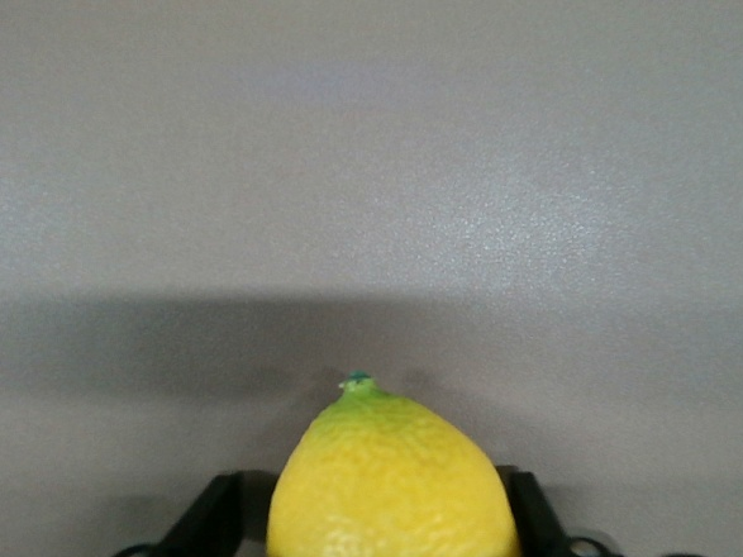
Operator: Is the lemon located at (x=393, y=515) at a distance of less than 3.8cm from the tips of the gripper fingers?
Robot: Nope.
